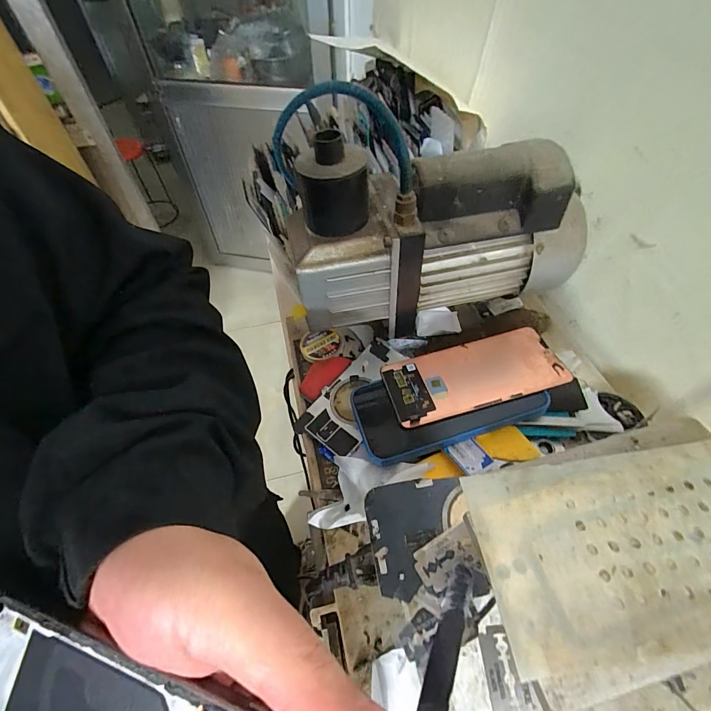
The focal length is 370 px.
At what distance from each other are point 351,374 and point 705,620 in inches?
11.27

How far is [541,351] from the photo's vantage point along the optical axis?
0.35 meters

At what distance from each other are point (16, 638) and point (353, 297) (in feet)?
0.92

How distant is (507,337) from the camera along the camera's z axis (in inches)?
14.47

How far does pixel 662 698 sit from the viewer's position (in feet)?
0.57

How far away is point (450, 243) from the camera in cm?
31.8

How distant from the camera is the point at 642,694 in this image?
0.569ft

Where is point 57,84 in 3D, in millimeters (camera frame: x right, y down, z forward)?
(-841, -765, 1033)

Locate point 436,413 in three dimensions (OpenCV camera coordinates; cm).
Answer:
(7.0, 5.1, 31.8)

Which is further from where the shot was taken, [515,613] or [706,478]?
[706,478]

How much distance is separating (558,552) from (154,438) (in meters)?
0.19

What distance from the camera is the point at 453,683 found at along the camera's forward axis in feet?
0.58

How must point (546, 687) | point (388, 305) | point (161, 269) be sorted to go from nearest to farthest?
point (546, 687)
point (161, 269)
point (388, 305)

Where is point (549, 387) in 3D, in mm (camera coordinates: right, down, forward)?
(171, 28, 323)

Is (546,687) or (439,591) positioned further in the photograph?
(439,591)

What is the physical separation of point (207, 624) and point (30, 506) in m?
0.11

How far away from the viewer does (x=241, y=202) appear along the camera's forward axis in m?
1.68

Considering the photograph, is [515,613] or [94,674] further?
[515,613]

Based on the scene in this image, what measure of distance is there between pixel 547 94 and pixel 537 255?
35.9 centimetres

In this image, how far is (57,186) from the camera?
0.24 m

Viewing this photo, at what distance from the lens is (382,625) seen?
0.842 feet

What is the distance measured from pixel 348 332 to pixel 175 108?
5.443 feet

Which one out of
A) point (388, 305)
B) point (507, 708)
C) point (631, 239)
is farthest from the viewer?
point (631, 239)
